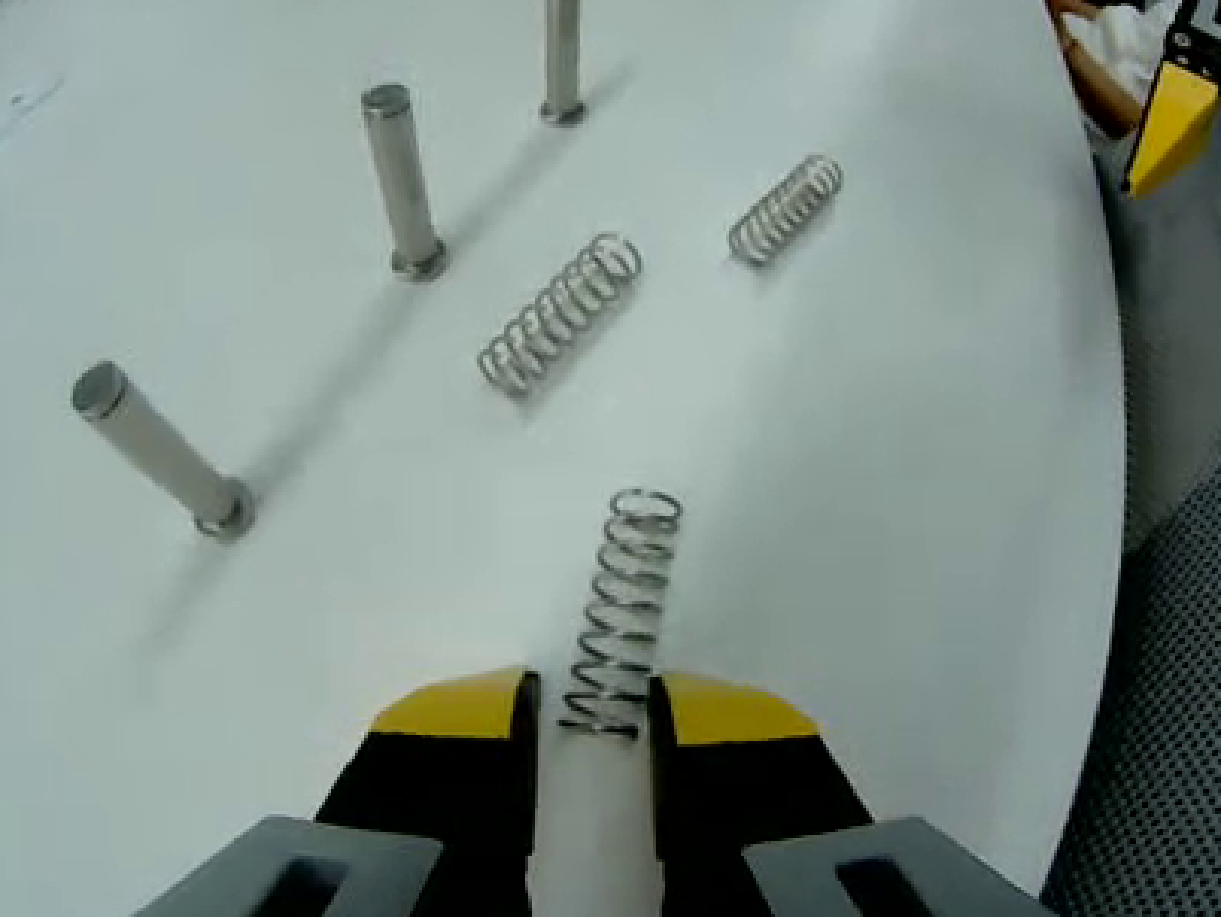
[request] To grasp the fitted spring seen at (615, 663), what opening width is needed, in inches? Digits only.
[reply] 0.7
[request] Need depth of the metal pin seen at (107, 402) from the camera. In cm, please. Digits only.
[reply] 9.1
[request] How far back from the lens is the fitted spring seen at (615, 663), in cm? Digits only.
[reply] 12.9
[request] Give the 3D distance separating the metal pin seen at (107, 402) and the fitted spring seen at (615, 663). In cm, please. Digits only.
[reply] 11.2
